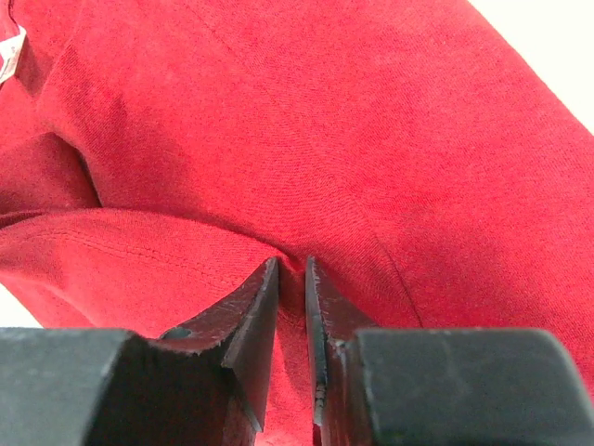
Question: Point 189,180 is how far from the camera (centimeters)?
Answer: 16 centimeters

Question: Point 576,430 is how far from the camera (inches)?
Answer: 1 inch

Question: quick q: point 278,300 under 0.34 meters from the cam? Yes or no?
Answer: Yes

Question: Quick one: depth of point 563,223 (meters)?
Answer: 0.12 meters

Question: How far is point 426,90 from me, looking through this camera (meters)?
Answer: 0.12 meters

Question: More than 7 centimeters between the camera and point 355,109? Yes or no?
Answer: Yes

